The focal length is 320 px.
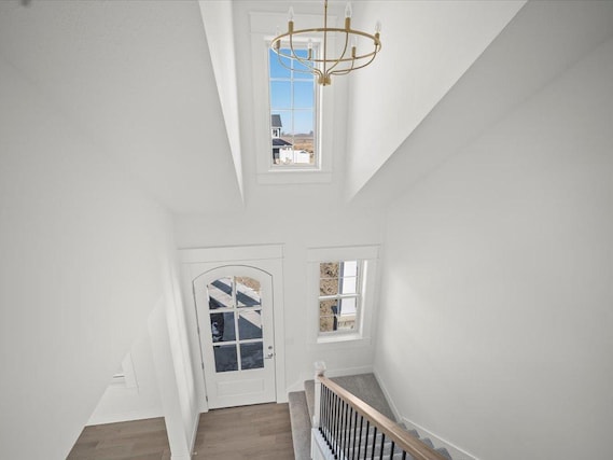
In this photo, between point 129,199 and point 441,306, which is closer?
point 129,199

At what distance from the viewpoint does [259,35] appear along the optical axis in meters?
2.75

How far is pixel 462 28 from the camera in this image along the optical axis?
1.55m

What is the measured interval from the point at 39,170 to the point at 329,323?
3711 mm

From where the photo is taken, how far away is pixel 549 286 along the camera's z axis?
1775 mm

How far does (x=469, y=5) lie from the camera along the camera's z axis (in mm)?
1504

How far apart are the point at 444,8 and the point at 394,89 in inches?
23.1

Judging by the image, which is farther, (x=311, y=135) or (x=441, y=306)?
(x=311, y=135)

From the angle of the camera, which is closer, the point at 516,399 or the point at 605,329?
the point at 605,329

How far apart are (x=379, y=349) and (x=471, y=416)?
1895 millimetres

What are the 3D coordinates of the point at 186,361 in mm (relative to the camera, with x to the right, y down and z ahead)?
(-1409, 1547, 3715)

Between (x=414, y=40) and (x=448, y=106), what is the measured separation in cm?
55

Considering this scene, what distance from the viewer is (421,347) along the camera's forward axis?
3.18 m

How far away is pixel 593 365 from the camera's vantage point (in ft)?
5.18

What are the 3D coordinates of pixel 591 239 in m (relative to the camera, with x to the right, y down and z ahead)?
(1.38, 0.05, 1.55)

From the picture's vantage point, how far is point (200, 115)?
1.64 m

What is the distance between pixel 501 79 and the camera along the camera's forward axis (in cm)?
165

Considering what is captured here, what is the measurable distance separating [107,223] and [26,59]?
970 millimetres

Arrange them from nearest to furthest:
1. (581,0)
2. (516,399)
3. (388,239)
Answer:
(581,0) < (516,399) < (388,239)

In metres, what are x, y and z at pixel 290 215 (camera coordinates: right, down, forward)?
(-0.19, -0.16, 3.71)

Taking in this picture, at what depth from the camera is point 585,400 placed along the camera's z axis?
5.32 feet

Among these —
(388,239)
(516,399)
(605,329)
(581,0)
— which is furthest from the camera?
(388,239)

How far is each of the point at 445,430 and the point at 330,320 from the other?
189 cm
